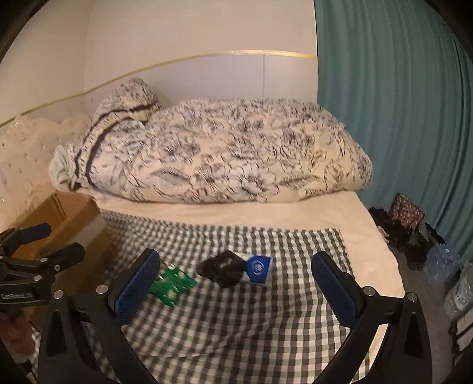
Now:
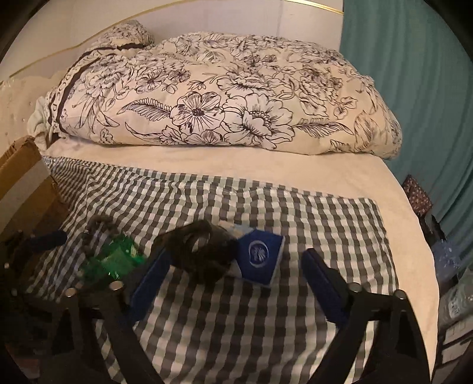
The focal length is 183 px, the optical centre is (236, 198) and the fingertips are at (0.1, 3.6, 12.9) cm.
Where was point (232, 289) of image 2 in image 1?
[245, 289]
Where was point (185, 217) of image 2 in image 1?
[211, 253]
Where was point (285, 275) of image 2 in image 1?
[275, 279]
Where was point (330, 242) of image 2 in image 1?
[302, 259]
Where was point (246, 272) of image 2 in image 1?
[252, 277]
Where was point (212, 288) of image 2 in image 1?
[233, 290]
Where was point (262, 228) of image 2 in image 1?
[259, 254]
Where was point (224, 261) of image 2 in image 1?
[238, 273]
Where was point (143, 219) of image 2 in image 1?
[182, 255]
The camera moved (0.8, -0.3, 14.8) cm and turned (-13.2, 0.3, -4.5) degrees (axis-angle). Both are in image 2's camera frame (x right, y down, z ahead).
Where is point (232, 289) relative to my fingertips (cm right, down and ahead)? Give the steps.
Match in image 1: (245, 289)
Lens distortion: too large to triangulate
Depth ≈ 16.4 cm
Right of the camera ≈ -0.3 cm
Down from the camera ≈ 8.9 cm
Offset = (right, down, depth) - fingertips = (-0.3, 8.9, 16.4) - (0.1, 3.6, 12.9) = (-0.4, 5.3, 3.5) cm
Between the fingers? no
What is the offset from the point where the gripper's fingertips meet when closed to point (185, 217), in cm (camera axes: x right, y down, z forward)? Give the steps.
Match in image 1: (211, 253)
Lens distortion: small
Without the rotation = (211, 253) rotated by (13.2, -0.3, 4.5) degrees = (209, 207)
Shift in x = 209 - 185 = 24 px
Pixels from centre = 209 - 236 = -27 px
Depth = (focal length * move right - pixels from centre * move ahead) / shift = (183 * 0.8 - (-27) * 14.8) / 24 = (146.4 - (-399.6)) / 24 = 546 / 24 = 22.8 cm
Right of the camera ≈ -6.5 cm
Down from the camera ≈ 2.5 cm
Offset = (right, down, depth) - fingertips = (-6.5, 2.5, 22.8) - (0.1, 3.6, 12.9) = (-6.6, -1.1, 9.9) cm
Between the fingers? no
